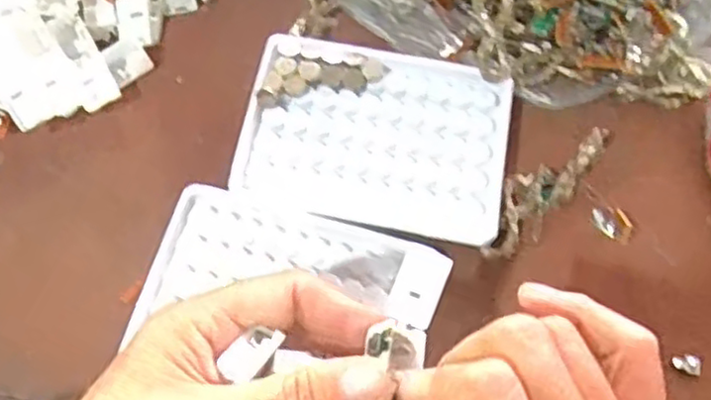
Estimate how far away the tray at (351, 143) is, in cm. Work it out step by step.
Edges: (246, 111), (505, 165)
Real span: about 13.6 cm
Span in pixels = sqrt((505 - 246)^2 + (165 - 111)^2) = 265 px
Focal length: about 690 px
Distance = focal length * real span / span in pixels = 690 * 13.6 / 265 = 35.4 cm
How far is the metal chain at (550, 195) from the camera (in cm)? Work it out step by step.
Edges: (596, 127), (485, 257)
Real span: about 8.7 cm
Span in pixels = sqrt((596 - 485)^2 + (257 - 127)^2) = 171 px
Distance = focal length * real span / span in pixels = 690 * 8.7 / 171 = 35.1 cm
